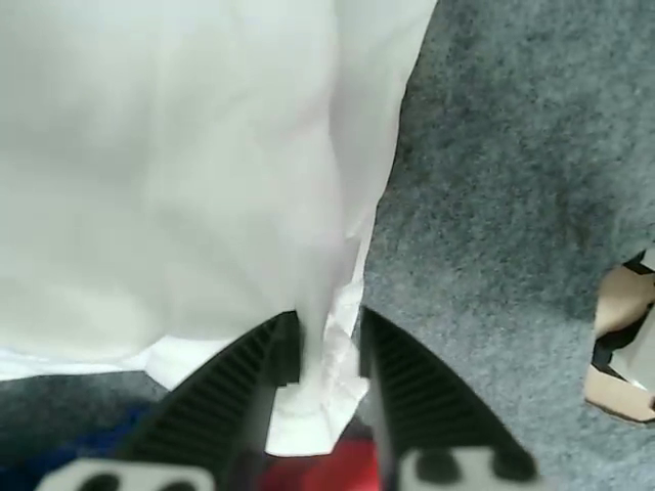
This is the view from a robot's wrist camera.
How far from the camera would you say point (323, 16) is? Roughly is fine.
12 cm.
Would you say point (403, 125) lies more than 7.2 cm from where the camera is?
Yes.
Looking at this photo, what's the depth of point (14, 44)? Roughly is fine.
12 cm.
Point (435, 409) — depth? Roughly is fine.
9 cm.
